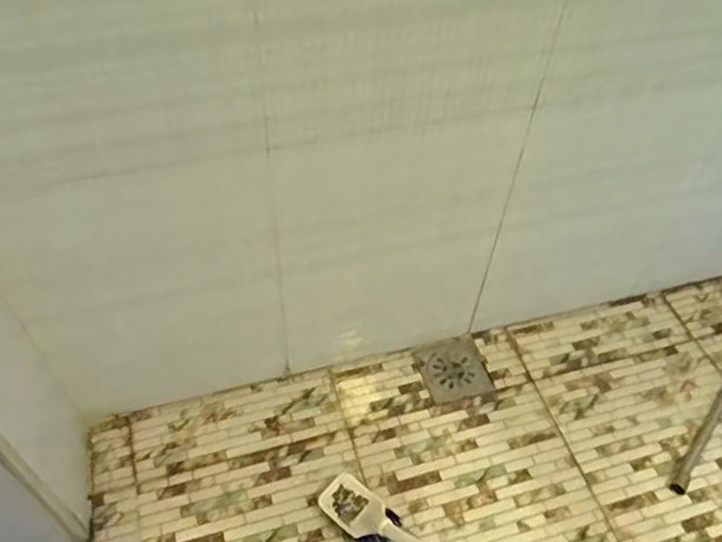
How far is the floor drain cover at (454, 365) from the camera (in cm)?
103.7
